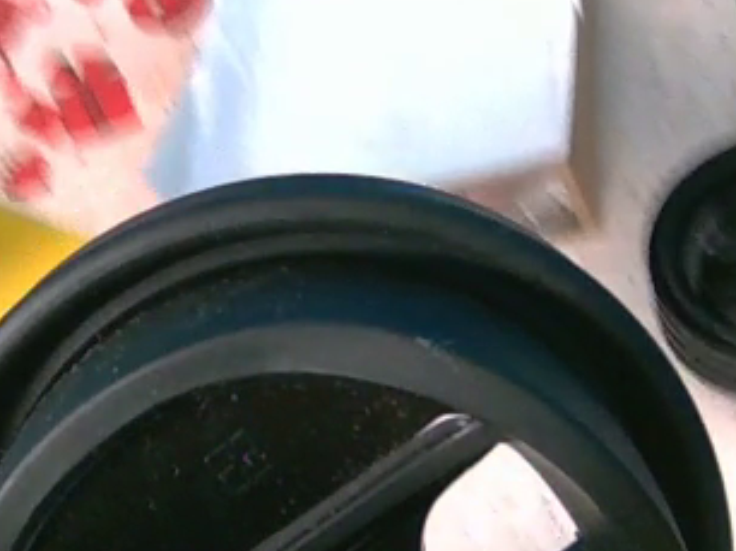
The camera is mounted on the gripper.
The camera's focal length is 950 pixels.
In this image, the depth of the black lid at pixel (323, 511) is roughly 8.2 cm.
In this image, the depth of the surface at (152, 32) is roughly 58.1 cm.
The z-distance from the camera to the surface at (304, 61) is 55.0 cm.
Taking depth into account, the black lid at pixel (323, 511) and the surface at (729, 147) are 31.5 cm apart.
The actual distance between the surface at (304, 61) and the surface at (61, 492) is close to 49.3 cm.
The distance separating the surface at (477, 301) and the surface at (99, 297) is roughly 3.7 cm.
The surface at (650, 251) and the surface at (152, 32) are 36.0 cm apart.
